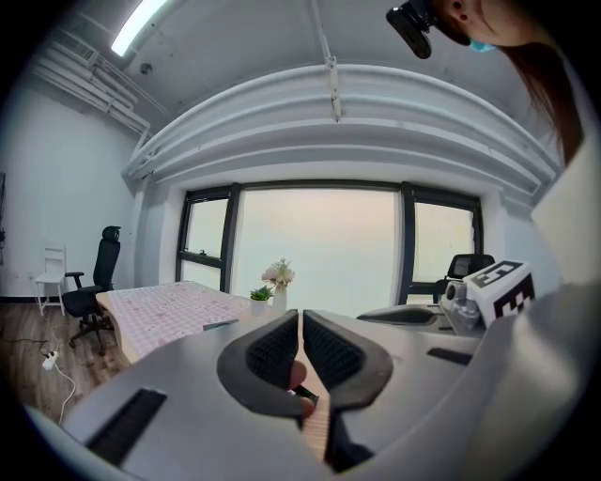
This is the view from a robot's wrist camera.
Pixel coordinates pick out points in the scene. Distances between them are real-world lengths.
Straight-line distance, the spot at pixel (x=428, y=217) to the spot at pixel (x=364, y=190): 2.1 feet.
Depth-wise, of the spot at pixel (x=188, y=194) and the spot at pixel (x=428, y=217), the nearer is the spot at pixel (x=428, y=217).
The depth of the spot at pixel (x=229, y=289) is 4.6 feet.
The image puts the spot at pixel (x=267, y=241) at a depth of 4.5 feet.
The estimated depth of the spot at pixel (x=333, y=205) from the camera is 4.1 feet.
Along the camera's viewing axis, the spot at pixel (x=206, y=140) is 3.1 feet out.
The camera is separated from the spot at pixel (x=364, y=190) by 3.9 feet.
